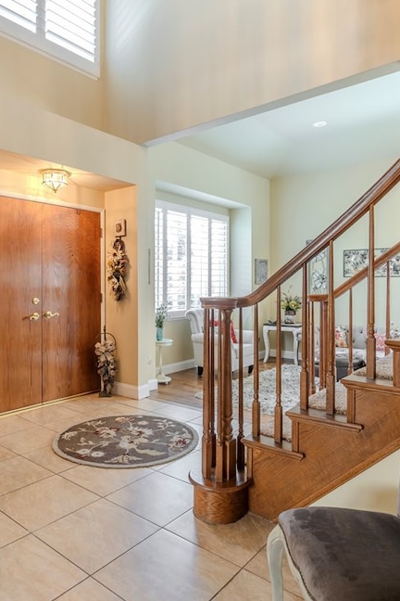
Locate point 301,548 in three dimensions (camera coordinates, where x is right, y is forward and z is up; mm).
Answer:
(318, 1325, -790)

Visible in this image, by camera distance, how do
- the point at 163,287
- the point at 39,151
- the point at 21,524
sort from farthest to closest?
the point at 163,287 → the point at 39,151 → the point at 21,524

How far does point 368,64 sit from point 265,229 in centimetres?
471

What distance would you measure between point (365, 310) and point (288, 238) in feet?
6.27

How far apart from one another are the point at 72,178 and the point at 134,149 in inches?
31.5

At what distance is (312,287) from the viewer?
23.5 feet

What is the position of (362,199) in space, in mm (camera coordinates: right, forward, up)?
(755, 1968, 473)

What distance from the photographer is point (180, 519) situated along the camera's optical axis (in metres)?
2.31

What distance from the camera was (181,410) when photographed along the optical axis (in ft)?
14.2

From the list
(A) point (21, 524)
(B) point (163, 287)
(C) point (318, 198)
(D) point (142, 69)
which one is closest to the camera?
(A) point (21, 524)

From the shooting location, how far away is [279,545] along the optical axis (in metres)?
1.50

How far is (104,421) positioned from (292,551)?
2832mm

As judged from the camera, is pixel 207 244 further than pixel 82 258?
Yes

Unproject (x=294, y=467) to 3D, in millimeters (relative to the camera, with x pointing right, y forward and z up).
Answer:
(489, 2173, -876)

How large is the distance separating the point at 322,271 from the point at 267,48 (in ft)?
13.6

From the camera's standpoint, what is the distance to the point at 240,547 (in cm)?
208

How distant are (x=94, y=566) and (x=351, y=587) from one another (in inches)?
50.0

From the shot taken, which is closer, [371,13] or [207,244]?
[371,13]

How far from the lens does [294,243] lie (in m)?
7.68

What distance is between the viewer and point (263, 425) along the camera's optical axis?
9.36ft

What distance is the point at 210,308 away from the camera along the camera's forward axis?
2.34 metres

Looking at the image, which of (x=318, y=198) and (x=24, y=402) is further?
(x=318, y=198)

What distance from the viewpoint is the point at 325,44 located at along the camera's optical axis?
328 cm
